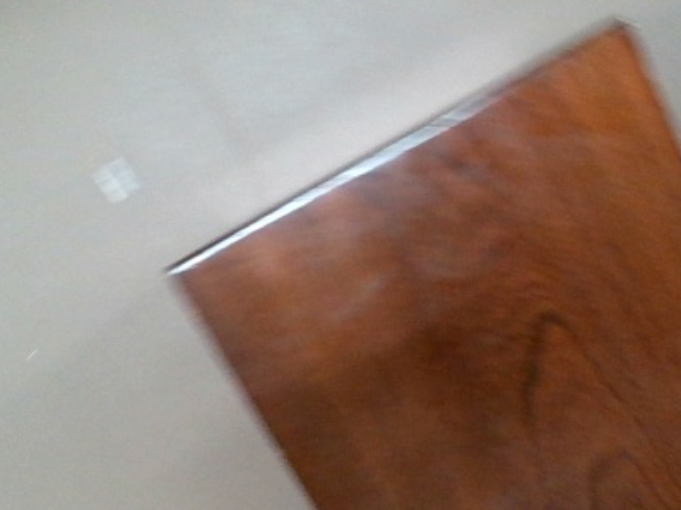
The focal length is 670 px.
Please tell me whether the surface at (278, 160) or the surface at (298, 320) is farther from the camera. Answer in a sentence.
The surface at (278, 160) is farther.
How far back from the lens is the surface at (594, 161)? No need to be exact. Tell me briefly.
Close to 329 mm.
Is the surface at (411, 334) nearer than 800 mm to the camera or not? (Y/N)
Y
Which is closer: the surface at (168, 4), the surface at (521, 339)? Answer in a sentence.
The surface at (521, 339) sits closer.
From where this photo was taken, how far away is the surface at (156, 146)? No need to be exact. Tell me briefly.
528 mm from the camera.
